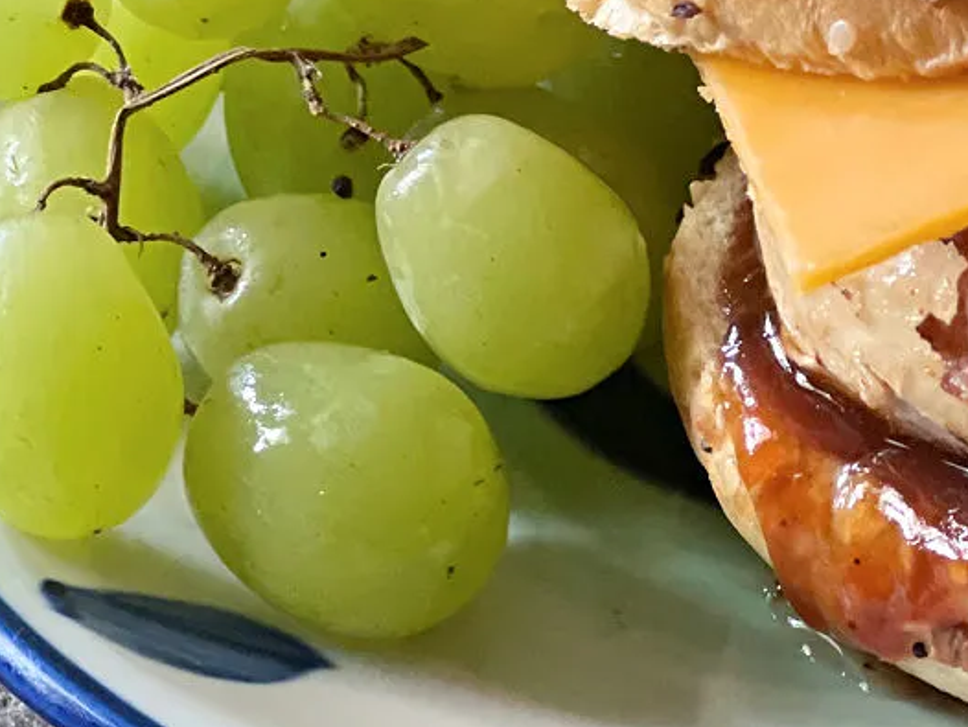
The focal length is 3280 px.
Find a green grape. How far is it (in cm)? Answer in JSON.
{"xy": [52, 376], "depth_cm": 27.1}
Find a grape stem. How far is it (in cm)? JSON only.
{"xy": [201, 74], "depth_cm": 28.9}
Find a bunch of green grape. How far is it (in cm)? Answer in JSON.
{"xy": [317, 120], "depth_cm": 31.0}
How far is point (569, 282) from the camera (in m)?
0.284
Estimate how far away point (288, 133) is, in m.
0.313
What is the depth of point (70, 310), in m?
0.272
